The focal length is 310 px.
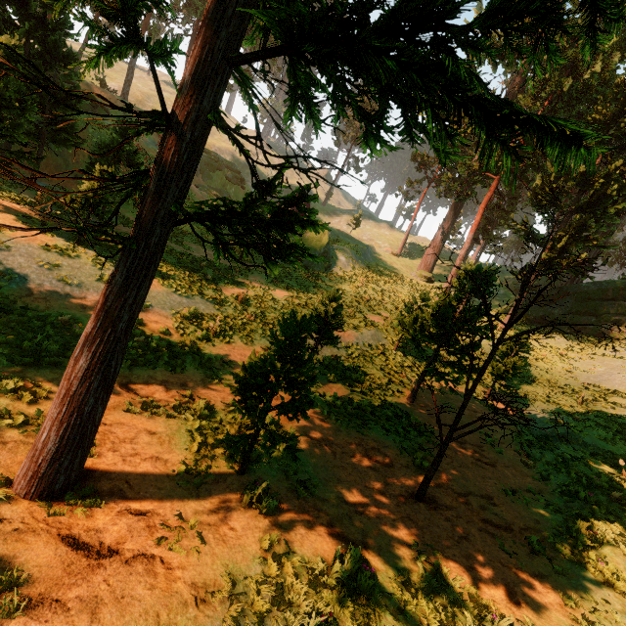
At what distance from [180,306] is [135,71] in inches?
3358

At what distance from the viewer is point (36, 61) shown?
17250mm

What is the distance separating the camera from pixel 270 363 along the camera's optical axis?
5520mm

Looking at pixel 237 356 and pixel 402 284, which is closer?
pixel 237 356

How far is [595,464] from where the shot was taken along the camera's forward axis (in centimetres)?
1128

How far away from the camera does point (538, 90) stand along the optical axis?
101 feet

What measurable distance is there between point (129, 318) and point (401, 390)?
11833mm

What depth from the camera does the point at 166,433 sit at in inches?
273

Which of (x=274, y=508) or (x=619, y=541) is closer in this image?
(x=274, y=508)

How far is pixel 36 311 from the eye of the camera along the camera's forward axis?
31.6 feet

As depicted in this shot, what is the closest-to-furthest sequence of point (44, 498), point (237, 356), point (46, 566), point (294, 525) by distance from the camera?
1. point (46, 566)
2. point (44, 498)
3. point (294, 525)
4. point (237, 356)

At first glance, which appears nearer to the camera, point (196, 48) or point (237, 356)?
point (196, 48)

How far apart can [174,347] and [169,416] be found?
13.1ft

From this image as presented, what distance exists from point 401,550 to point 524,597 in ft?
7.78

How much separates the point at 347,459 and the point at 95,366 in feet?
21.1

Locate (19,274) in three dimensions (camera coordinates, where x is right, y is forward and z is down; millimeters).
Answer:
(-9897, 10539, -1301)

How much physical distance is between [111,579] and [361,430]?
717 cm

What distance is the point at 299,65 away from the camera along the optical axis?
376cm

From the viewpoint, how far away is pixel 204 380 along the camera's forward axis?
385 inches

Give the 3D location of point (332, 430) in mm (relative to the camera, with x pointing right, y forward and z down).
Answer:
(571, 9375, 3530)

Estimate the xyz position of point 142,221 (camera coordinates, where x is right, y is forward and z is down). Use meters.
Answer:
(-2.23, 4.09, -1.20)

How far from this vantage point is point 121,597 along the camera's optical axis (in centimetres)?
366

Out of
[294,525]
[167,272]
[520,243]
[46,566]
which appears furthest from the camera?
[520,243]
